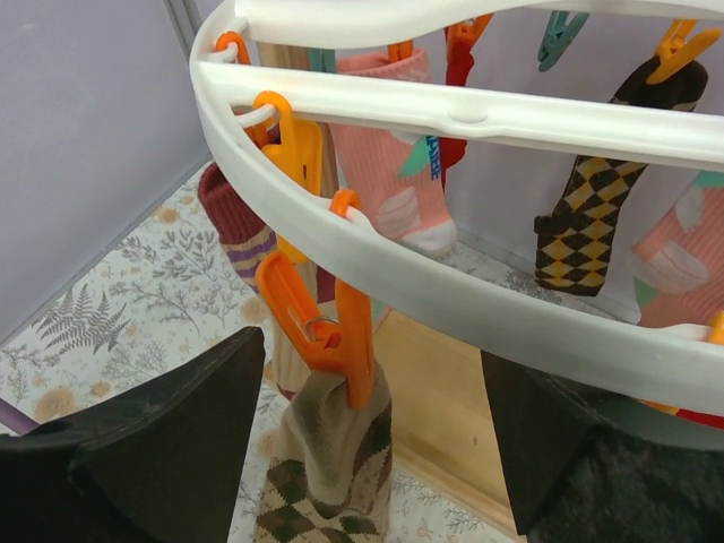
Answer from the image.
Q1. From where the camera stands, is pixel (x=8, y=270) or pixel (x=92, y=441) closer?
A1. That's pixel (x=92, y=441).

Q2. Give me the depth of pixel (x=632, y=359).
A2. I'd estimate 9.1 cm.

Q3. Could you tell me how far apart pixel (x=92, y=441) and pixel (x=148, y=169) really are?
A3. I get 79.6 cm.

Q4. camera to pixel (x=292, y=201) distance pls
A4. The depth is 12.4 cm.

Q5. Who's closer to the camera, pixel (x=114, y=345) or pixel (x=148, y=169)?
A5. Pixel (x=114, y=345), I think.

Q6. Where along the depth axis is pixel (x=715, y=444), counting from the camera?
A6. It's about 6.0 cm away.

Q7. Q: distance between pixel (x=114, y=345) and pixel (x=715, y=444)?
A7. Approximately 68.7 cm.

